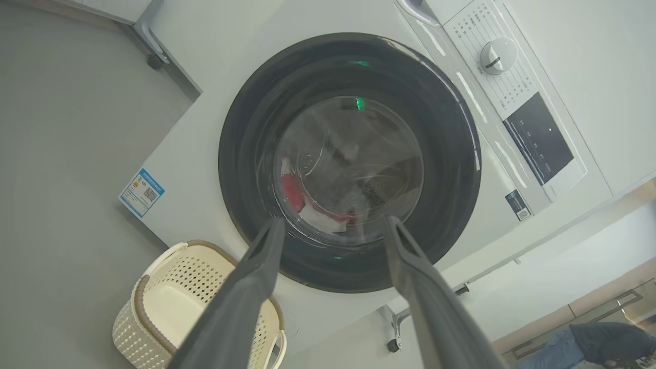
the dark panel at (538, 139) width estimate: 6.7 cm
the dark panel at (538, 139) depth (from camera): 40.3 cm
